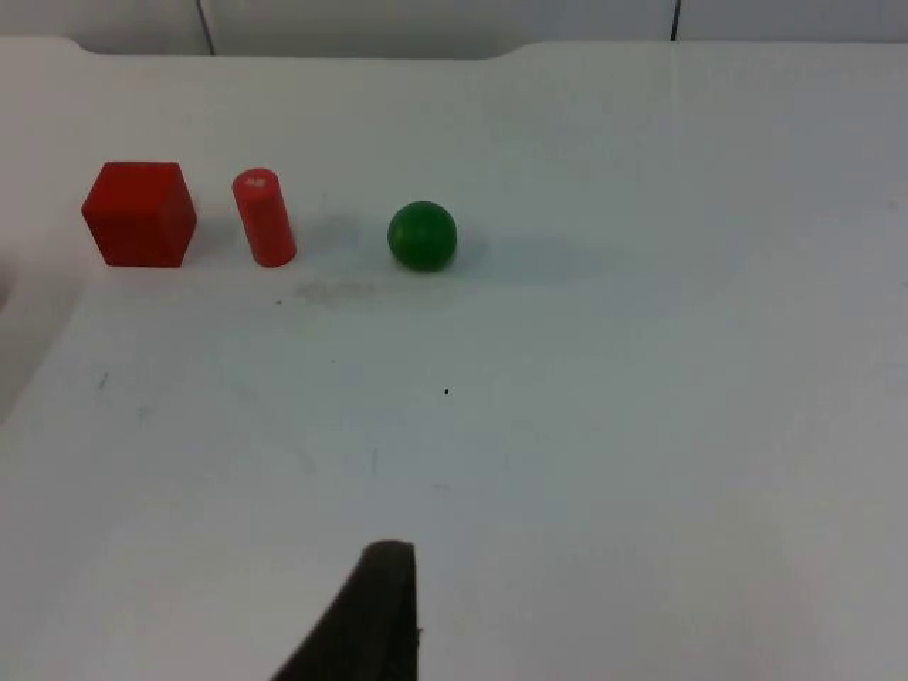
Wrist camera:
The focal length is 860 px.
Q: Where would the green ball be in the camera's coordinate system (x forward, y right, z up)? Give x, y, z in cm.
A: 54.0, -2.0, 8.4
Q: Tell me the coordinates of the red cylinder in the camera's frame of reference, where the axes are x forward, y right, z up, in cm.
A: 53.2, -11.9, 10.9
